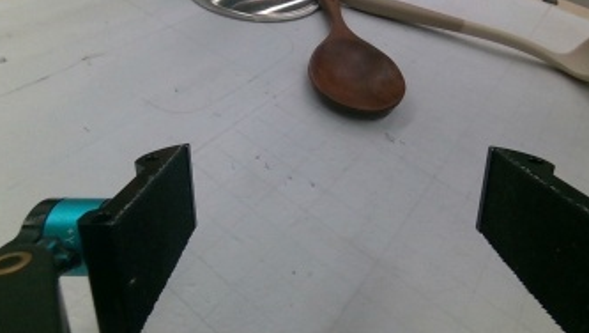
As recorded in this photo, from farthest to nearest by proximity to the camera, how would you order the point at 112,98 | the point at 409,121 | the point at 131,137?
the point at 409,121, the point at 112,98, the point at 131,137

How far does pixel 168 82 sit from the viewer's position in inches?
11.04

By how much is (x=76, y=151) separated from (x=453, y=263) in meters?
0.225

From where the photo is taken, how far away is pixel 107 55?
292mm

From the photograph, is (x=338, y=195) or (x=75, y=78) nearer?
(x=338, y=195)

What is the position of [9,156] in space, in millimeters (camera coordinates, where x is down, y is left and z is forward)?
(-6, 163, 220)

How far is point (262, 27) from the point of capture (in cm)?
34.6

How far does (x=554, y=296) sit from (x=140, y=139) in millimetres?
225

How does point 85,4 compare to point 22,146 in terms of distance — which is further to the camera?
point 85,4

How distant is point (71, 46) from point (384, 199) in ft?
0.852

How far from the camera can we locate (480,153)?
0.894 feet

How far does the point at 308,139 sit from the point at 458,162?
10.5 centimetres

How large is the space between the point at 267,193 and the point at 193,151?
5.5cm

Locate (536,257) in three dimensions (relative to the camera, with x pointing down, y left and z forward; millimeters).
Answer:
(20, -52, 83)

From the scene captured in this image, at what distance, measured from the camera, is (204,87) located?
281 millimetres

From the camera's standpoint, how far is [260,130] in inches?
10.21

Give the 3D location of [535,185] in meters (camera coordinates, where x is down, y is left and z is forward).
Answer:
(0.004, -0.052, 0.082)

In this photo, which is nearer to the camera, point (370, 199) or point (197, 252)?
point (197, 252)

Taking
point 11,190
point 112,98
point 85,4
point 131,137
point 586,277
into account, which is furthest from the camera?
point 85,4

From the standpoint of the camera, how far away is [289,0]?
1.239 ft

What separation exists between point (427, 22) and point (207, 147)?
264 millimetres

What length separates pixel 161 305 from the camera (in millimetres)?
177

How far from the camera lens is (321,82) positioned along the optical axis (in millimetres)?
278
